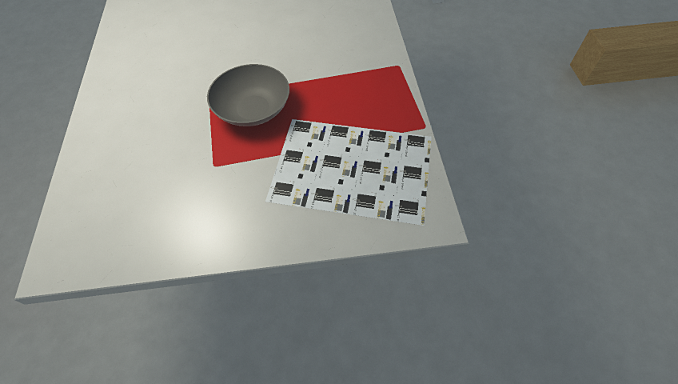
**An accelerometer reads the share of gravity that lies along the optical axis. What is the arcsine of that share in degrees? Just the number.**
58

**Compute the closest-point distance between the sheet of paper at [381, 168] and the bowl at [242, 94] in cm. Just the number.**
3.2

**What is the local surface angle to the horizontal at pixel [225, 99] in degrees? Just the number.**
40

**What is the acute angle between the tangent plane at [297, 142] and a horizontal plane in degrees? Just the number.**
0

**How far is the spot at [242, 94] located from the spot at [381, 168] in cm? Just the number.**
36.3

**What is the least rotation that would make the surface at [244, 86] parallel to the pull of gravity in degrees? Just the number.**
51

